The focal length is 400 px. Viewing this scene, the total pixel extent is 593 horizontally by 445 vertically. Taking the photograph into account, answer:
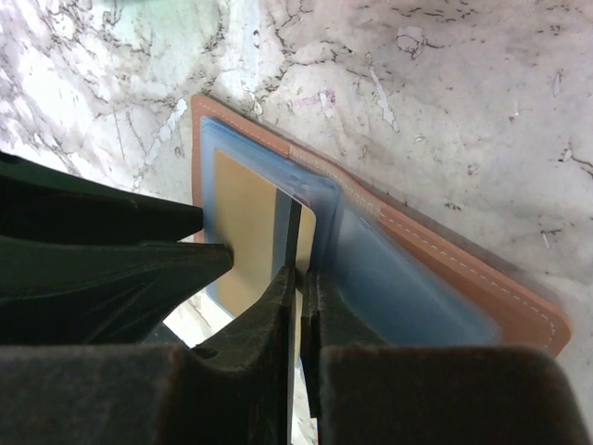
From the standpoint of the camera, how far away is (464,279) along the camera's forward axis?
113 millimetres

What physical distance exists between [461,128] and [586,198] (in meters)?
0.034

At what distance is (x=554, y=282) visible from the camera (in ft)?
0.321

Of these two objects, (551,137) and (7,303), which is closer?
(551,137)

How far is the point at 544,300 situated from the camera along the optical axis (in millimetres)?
101

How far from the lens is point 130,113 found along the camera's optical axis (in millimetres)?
228

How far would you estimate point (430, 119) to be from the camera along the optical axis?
107 mm

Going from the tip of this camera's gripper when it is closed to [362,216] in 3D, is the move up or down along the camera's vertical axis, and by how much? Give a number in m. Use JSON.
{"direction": "up", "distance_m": 0.021}

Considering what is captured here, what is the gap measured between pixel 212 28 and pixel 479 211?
0.121 metres

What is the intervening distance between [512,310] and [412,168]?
4.8 cm

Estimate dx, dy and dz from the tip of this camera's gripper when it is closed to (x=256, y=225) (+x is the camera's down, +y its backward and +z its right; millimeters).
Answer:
(-18, -13, -19)

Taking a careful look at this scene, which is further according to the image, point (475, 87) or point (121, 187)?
point (121, 187)

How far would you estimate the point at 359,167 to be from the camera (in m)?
0.130

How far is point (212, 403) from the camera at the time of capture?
0.043m

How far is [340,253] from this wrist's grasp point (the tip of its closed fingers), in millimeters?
18

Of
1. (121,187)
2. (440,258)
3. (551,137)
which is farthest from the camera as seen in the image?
(121,187)

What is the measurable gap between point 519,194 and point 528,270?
0.021 meters

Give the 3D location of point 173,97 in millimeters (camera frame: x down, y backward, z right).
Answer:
(-58, -192, -57)

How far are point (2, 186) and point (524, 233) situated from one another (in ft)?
0.504

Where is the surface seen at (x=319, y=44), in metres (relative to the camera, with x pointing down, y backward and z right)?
(-0.055, -0.125, 0.007)

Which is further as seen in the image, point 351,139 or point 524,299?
point 351,139

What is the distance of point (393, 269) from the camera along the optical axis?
0.418 feet

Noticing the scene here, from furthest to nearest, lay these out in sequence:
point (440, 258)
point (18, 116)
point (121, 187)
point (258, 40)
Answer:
1. point (18, 116)
2. point (121, 187)
3. point (258, 40)
4. point (440, 258)

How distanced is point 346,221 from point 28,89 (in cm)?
32.8

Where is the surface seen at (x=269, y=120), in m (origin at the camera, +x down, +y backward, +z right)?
(-0.038, -0.152, -0.010)

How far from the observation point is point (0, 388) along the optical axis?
0.033 m

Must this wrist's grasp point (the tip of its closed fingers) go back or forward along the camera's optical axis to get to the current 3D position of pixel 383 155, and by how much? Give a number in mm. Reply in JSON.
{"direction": "back", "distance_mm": 27}
